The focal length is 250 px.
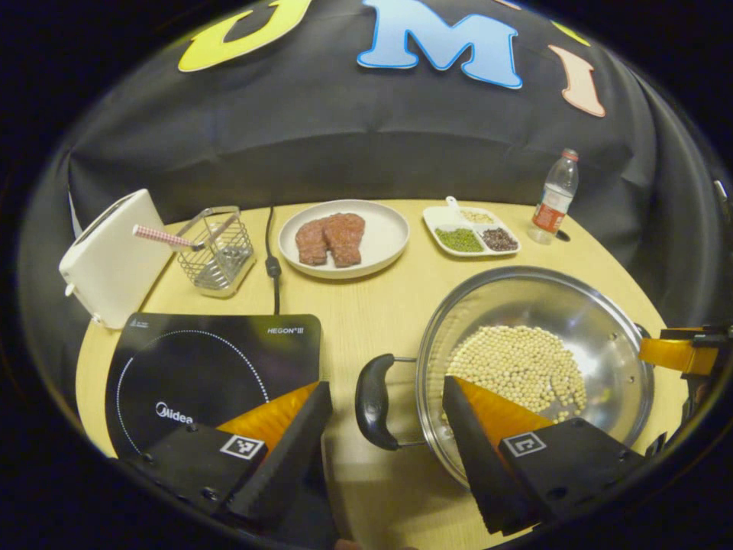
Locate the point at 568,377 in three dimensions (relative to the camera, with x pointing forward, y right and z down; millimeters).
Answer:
(187, 236, 138)

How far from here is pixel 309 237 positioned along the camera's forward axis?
403mm

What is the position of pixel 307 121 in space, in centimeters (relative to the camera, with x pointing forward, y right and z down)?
(38.3, -12.3, -34.6)

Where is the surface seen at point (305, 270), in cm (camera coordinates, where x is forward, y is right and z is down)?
(33.8, -8.6, -0.7)

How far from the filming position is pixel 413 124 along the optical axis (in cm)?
40.1

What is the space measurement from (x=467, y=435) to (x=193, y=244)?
0.342 meters

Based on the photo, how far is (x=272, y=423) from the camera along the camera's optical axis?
0.091 m

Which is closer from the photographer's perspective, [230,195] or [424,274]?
[424,274]

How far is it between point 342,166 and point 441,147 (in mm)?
219

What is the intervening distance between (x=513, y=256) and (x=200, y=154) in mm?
699

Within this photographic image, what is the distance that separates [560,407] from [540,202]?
1.327 feet

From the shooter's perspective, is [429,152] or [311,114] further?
[429,152]

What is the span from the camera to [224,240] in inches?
14.20

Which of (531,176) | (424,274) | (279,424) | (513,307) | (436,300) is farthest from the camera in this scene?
(531,176)

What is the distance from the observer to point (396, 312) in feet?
0.990

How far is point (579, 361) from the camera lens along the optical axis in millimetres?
196

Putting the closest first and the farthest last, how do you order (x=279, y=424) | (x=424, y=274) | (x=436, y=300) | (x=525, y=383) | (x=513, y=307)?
(x=279, y=424) → (x=525, y=383) → (x=513, y=307) → (x=436, y=300) → (x=424, y=274)

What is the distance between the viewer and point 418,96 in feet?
1.144

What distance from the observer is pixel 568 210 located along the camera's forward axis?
53.0 cm

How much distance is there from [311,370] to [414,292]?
0.616 ft

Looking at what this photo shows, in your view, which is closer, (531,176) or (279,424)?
(279,424)

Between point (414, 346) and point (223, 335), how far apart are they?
20.9 centimetres

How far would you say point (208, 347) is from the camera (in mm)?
197
